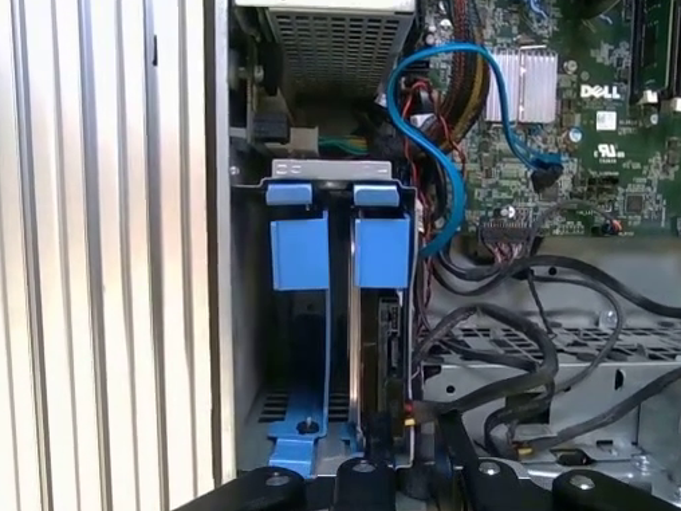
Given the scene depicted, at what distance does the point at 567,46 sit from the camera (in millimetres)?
330

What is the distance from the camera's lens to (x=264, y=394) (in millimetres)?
286

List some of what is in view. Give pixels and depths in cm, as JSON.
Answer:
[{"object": "motherboard", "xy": [640, 164], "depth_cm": 33.9}, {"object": "case wall", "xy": [220, 279], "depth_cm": 18.8}, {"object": "disk", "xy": [384, 251], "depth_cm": 20.0}]

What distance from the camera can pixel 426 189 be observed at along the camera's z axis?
0.888 ft

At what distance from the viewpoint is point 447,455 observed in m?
0.128

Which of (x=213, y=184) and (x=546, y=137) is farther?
(x=546, y=137)

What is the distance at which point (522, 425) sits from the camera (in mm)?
266

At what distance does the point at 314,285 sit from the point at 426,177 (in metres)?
0.100

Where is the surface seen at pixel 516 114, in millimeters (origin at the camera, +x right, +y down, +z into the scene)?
(110, -88, 328)

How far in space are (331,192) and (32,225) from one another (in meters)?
0.233

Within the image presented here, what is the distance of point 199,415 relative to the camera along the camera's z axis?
355 mm

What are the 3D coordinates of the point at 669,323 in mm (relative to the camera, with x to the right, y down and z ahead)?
(219, 46, 339)

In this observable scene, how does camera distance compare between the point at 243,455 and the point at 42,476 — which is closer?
the point at 243,455

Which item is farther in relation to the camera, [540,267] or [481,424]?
[540,267]

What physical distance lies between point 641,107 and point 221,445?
32.3 cm

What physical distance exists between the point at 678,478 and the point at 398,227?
175 mm

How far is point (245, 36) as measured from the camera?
206 mm

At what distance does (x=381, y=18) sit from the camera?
19.1 cm
